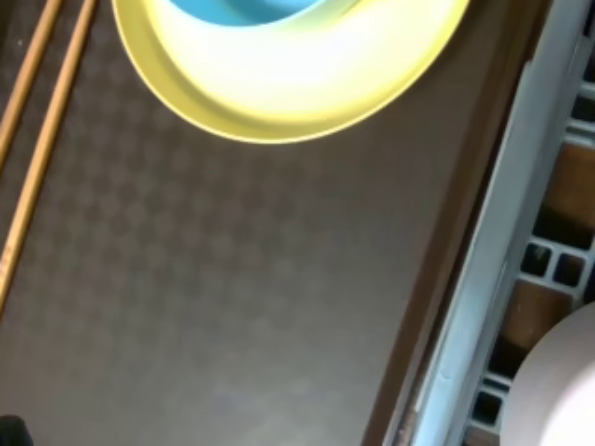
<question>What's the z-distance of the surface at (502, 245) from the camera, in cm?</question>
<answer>Roughly 17.6 centimetres</answer>
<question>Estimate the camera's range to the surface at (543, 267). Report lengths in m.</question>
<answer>Roughly 0.250 metres</answer>
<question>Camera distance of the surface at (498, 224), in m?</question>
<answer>Roughly 0.177 metres</answer>
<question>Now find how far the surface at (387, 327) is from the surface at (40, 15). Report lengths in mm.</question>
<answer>Roughly 263 millimetres</answer>
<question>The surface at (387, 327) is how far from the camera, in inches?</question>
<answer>Roughly 11.2 inches</answer>
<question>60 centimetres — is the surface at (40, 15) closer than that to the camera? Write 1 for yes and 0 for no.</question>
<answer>1</answer>
